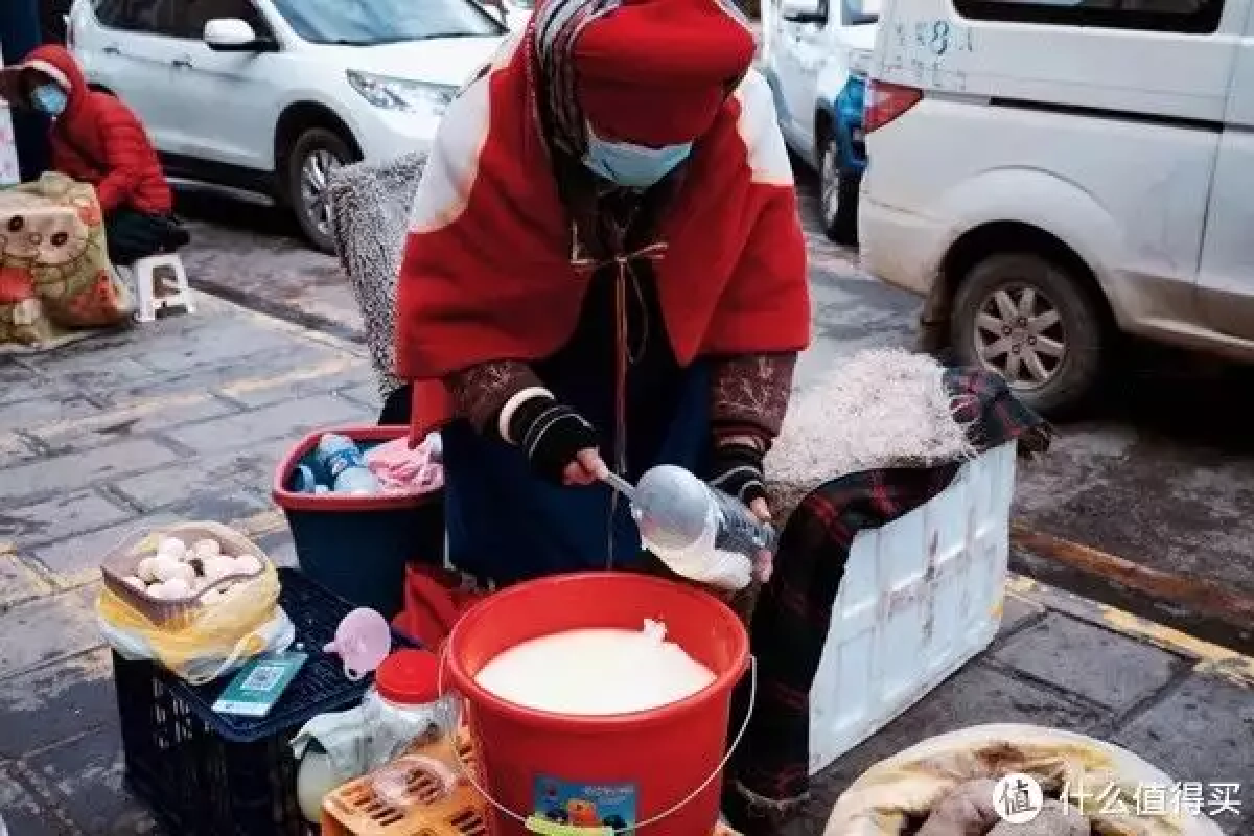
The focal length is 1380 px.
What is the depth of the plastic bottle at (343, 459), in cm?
317.6
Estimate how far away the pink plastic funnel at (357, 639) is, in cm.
258.0
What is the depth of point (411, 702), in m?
2.350
